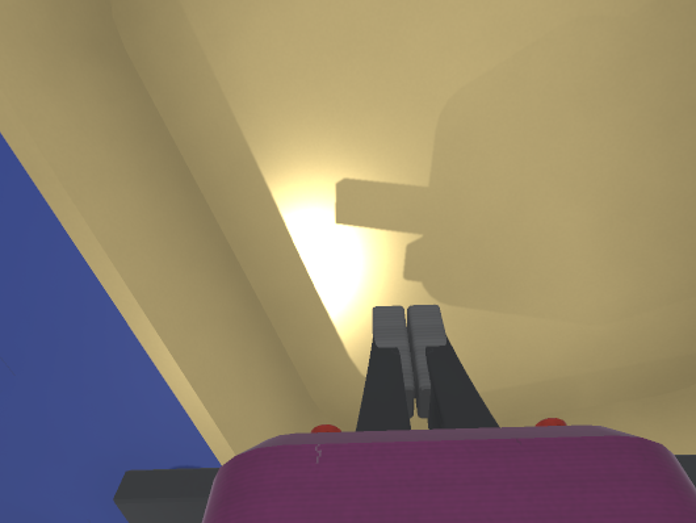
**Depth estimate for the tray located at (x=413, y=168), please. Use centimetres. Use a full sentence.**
From where the picture was taken, the tray located at (x=413, y=168) is about 11.7 cm away.

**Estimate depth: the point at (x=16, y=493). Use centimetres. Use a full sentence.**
Along the camera's viewing axis, the point at (x=16, y=493) is 23.4 cm out.

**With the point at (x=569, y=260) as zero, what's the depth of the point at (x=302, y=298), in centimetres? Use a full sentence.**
Subtracting the depth of the point at (x=569, y=260) from that of the point at (x=302, y=298) gives 2.4 cm.

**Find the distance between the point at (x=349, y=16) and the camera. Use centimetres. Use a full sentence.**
The distance from the camera to the point at (x=349, y=16) comes out to 10.5 cm.

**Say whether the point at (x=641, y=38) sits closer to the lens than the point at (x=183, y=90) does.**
Yes.

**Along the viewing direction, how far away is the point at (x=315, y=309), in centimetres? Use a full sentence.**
From the lens, the point at (x=315, y=309) is about 14.3 cm away.

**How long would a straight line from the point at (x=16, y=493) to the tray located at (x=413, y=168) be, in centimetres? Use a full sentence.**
The point at (x=16, y=493) and the tray located at (x=413, y=168) are 26.9 cm apart.

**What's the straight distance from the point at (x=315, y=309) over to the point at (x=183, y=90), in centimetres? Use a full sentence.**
The vector from the point at (x=315, y=309) to the point at (x=183, y=90) has a length of 7.6 cm.

